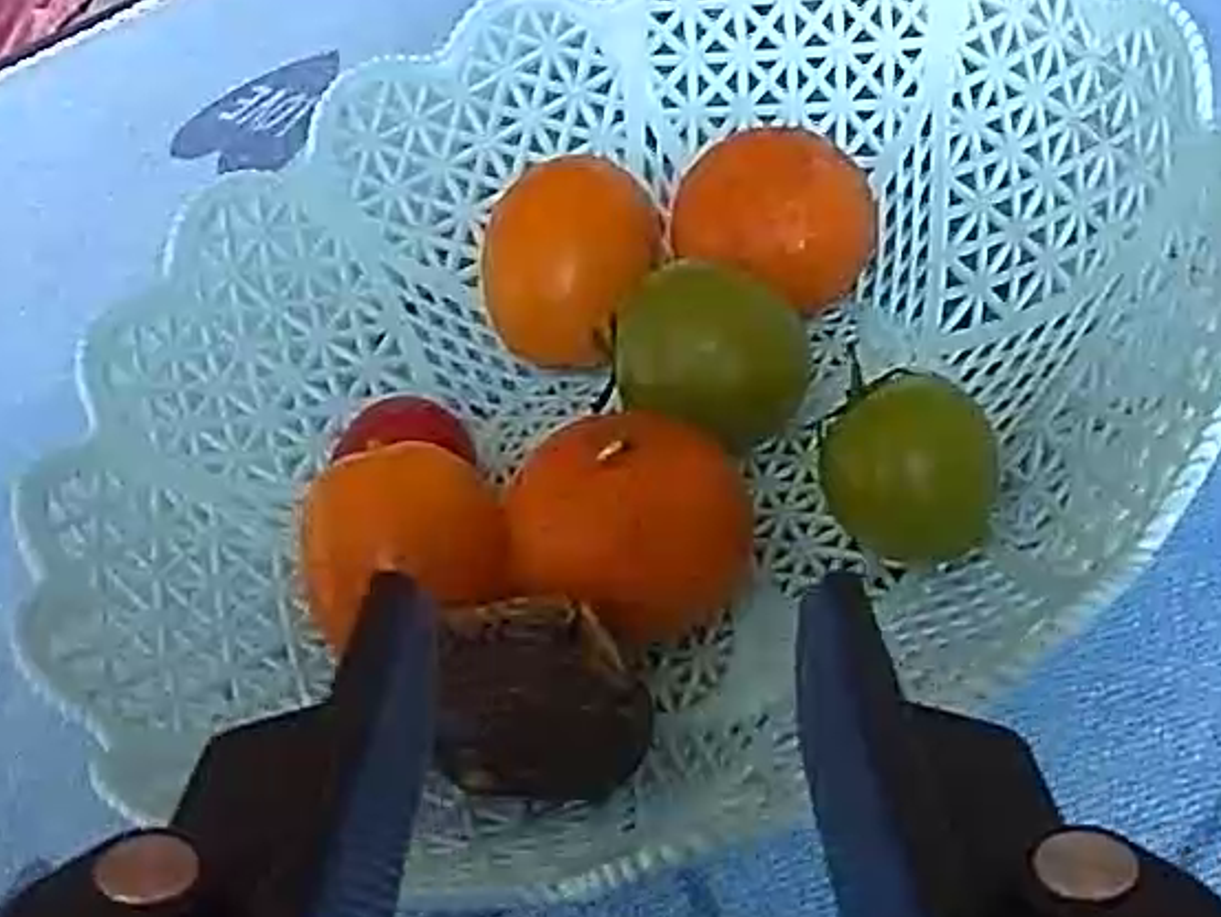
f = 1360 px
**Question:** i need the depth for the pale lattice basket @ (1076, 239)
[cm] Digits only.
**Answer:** 22.8

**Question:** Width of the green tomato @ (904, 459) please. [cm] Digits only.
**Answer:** 2.7

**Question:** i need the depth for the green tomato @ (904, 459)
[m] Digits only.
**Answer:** 0.201

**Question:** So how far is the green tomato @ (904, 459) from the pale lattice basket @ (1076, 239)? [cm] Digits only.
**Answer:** 5.8

